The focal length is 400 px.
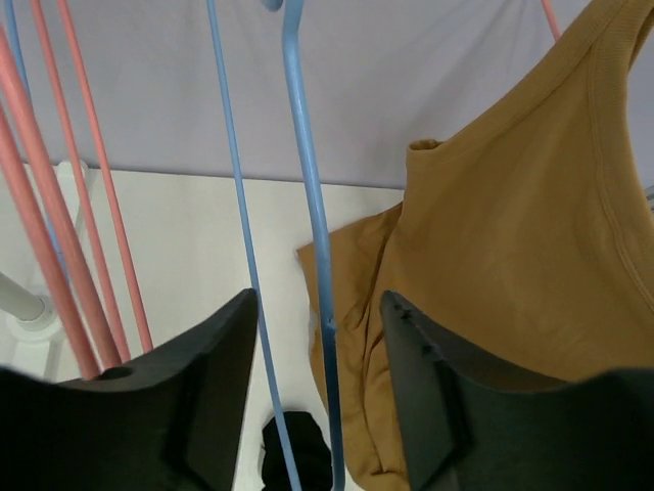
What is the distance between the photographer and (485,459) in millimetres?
63

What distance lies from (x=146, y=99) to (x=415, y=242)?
334mm

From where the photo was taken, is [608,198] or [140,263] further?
[140,263]

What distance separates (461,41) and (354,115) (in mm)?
130

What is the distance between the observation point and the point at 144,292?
1.505 feet

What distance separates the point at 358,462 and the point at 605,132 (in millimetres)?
391

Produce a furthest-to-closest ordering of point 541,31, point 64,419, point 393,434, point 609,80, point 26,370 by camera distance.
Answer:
1. point 393,434
2. point 26,370
3. point 541,31
4. point 609,80
5. point 64,419

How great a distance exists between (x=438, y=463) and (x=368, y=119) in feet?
1.353

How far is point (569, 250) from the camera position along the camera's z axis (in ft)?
0.910

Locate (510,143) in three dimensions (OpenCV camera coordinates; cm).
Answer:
(14.6, -8.5, 31.8)

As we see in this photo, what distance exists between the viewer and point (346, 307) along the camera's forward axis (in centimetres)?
49.1

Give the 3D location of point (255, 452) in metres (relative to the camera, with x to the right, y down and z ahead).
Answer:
(-0.078, 0.218, 0.424)

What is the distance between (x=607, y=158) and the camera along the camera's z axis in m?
0.243

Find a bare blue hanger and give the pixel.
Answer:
(307, 184)

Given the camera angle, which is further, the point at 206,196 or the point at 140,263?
the point at 206,196

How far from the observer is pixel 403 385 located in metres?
0.117

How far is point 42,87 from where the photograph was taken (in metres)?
0.373

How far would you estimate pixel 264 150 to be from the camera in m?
0.490
